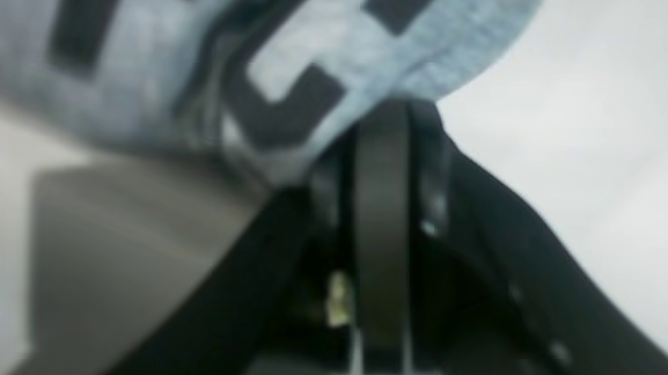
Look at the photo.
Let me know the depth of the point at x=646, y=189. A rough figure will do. roughly 11 centimetres
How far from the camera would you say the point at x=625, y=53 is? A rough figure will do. roughly 11 centimetres
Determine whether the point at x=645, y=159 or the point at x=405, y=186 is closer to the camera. the point at x=405, y=186
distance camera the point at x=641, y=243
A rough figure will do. roughly 11 centimetres
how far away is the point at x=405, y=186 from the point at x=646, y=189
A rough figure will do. roughly 5 centimetres
